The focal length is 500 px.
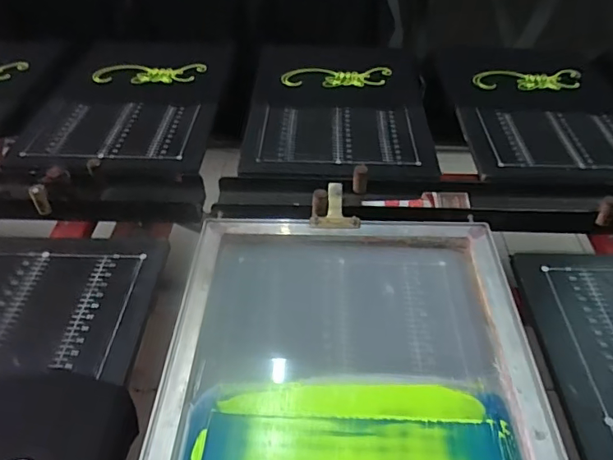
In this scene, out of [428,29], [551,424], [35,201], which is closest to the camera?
[551,424]

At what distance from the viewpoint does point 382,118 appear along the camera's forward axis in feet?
3.573

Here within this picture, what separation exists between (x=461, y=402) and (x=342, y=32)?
1.357 meters

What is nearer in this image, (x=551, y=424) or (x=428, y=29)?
(x=551, y=424)

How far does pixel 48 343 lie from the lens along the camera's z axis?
67.8cm

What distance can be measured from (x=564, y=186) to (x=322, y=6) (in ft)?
3.477

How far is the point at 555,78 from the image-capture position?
3.963 ft

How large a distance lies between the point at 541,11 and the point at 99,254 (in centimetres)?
218.2

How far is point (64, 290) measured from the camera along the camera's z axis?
29.25 inches

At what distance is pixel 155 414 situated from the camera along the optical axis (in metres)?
0.585

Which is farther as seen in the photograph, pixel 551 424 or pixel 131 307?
pixel 131 307

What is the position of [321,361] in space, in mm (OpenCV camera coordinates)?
(20, 175, 665)

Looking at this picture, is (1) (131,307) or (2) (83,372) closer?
(2) (83,372)

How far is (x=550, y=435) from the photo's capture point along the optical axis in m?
0.555

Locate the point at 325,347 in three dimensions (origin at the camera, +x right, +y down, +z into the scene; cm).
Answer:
(2.6, 16.1, 68.4)

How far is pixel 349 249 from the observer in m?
0.795

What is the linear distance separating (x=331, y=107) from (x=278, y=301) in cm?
55.3

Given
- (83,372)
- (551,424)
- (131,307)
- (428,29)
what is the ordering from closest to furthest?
1. (551,424)
2. (83,372)
3. (131,307)
4. (428,29)

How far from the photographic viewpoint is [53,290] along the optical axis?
2.452 feet

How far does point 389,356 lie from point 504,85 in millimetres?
793

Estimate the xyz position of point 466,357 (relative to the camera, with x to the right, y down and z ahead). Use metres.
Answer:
(0.211, 0.169, 0.662)

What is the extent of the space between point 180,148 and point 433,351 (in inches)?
25.34

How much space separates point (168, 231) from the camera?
101.9cm
